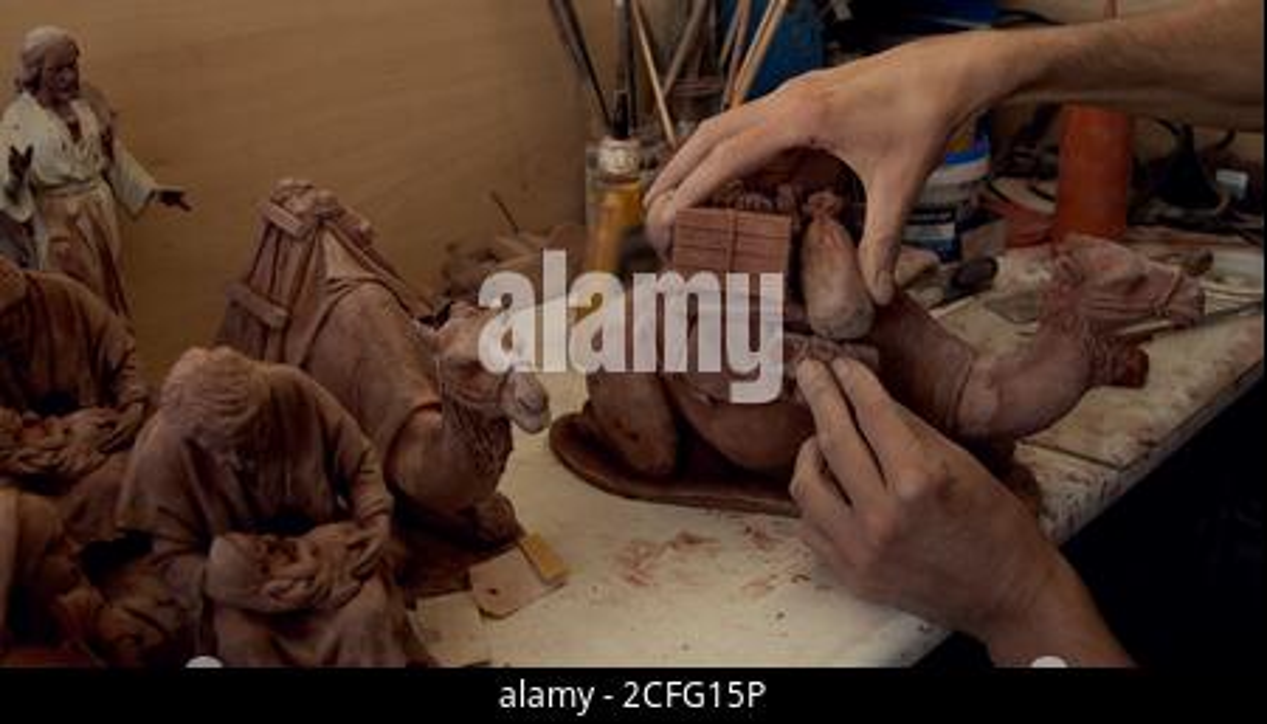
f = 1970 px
Prompt: Give the depth of the unfired clay sculpture at [913, 364] relative to the camera.
Response: That's 86.8 cm.

